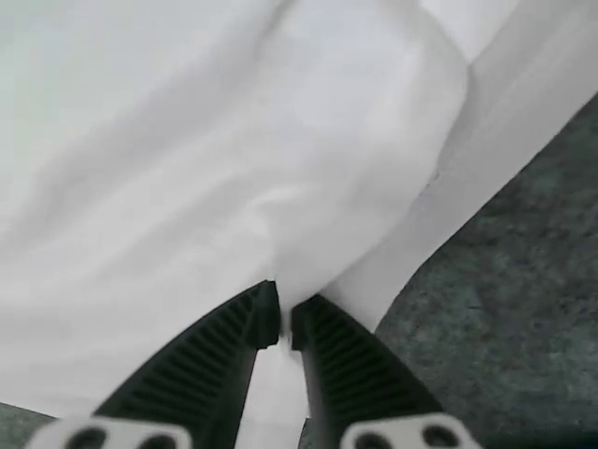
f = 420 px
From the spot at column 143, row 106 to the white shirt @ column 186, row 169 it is 2 cm.
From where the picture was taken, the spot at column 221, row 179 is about 12 cm away.
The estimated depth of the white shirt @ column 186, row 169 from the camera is 12 cm.
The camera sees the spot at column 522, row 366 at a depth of 15 cm.
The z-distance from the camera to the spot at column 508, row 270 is 13 cm.
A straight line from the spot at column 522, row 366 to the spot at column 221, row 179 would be 13 cm long.
